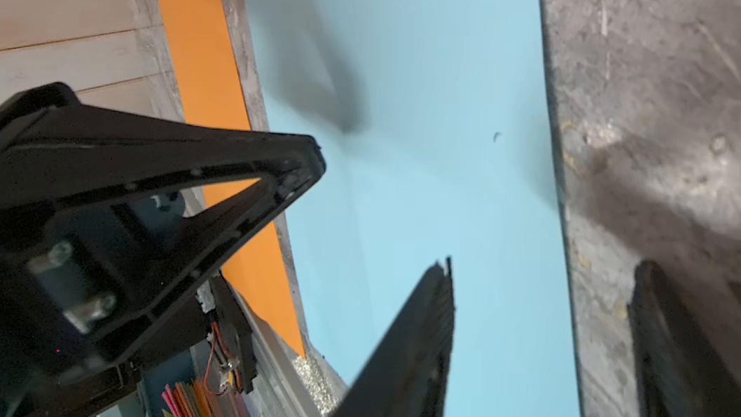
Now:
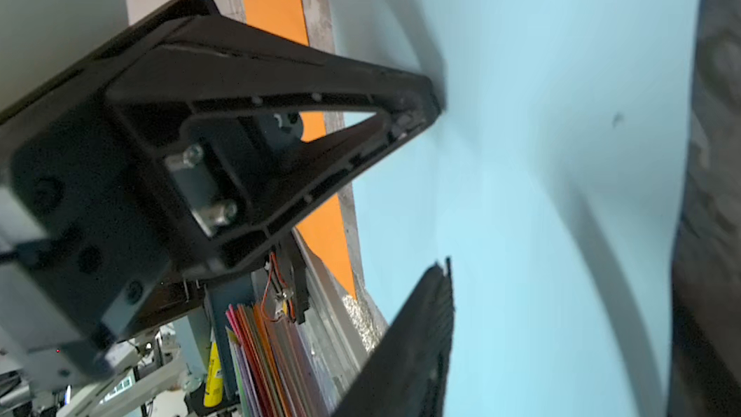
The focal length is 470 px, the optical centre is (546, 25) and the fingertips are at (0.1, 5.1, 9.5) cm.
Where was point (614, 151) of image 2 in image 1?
[498, 164]
